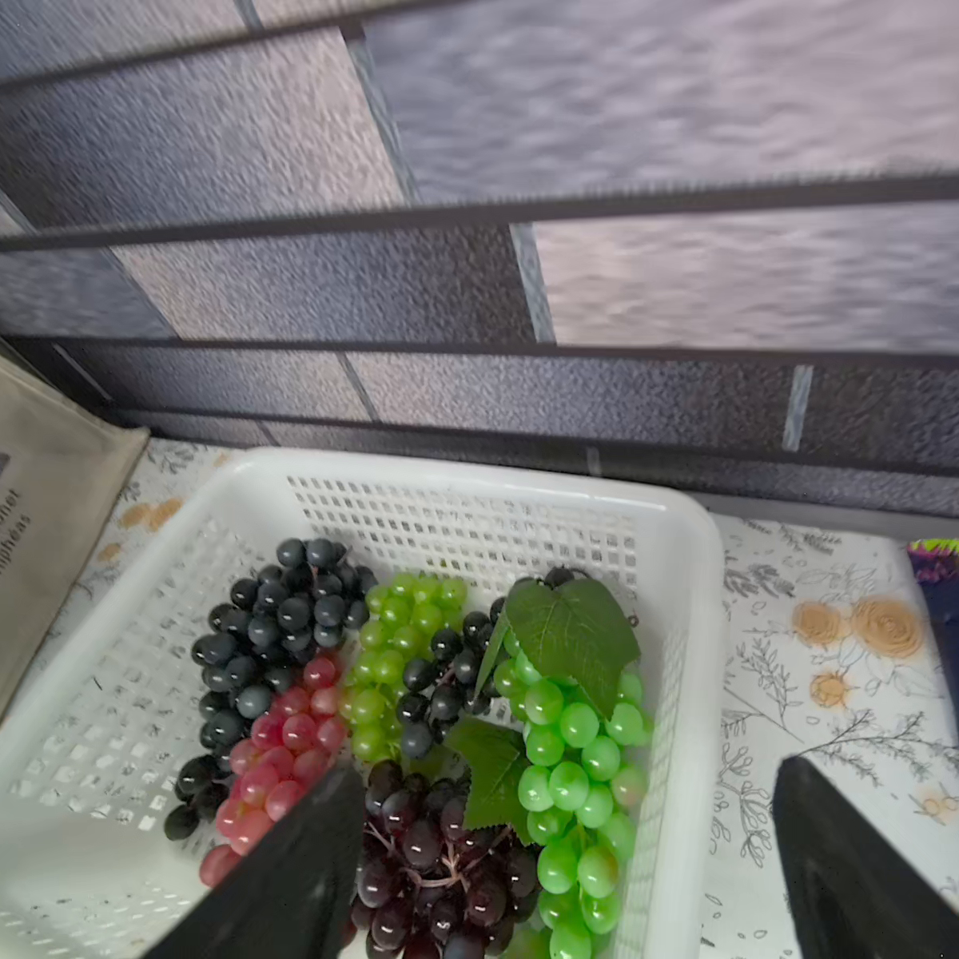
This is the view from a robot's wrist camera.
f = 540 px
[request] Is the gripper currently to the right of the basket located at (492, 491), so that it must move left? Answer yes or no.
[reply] Yes
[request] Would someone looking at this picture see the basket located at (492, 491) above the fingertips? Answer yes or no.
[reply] Yes.
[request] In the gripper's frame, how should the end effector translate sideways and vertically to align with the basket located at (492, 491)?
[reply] Move 43 mm to the left and 60 mm down.
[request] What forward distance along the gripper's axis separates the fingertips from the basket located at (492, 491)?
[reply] Something like 225 mm.
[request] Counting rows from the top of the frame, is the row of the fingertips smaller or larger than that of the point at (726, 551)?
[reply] The row number is larger for the fingertips.
